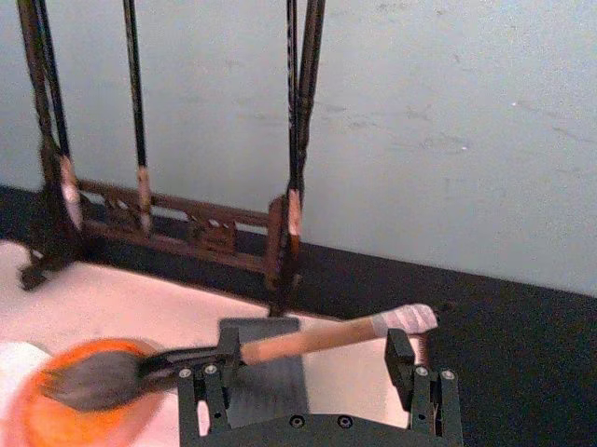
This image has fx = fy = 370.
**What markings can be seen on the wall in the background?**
Faint scuffs and small specks

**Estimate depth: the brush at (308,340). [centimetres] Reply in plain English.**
The estimated depth of the brush at (308,340) from the camera is 21.2 cm.

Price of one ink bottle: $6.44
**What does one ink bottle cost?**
$6.44

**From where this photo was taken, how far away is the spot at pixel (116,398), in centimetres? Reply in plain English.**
The estimated depth of the spot at pixel (116,398) from the camera is 23.0 cm.

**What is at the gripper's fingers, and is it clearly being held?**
A long tool with a wood-coloured section and a pale end lies across the space by the fingers, but it isn't clear whether it is being gripped.

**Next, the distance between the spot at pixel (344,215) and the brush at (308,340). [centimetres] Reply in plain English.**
As the crow flies, the spot at pixel (344,215) to the brush at (308,340) is 28.5 cm.

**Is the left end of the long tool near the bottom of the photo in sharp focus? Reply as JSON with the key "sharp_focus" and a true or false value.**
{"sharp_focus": false}

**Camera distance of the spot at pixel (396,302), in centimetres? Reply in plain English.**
Relative to the camera, the spot at pixel (396,302) sits at a depth of 39.8 cm.

